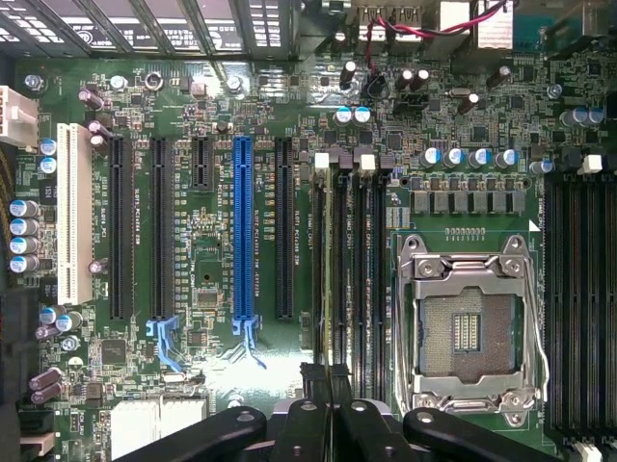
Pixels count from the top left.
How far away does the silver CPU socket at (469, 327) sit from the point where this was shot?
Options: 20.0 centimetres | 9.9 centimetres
20.0 centimetres
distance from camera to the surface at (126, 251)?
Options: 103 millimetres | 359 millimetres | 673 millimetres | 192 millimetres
192 millimetres
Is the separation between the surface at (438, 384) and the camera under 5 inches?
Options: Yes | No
No
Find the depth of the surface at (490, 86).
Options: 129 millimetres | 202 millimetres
202 millimetres
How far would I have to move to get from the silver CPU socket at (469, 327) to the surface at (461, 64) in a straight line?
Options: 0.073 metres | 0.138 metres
0.138 metres
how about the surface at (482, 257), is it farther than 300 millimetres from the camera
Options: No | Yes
No
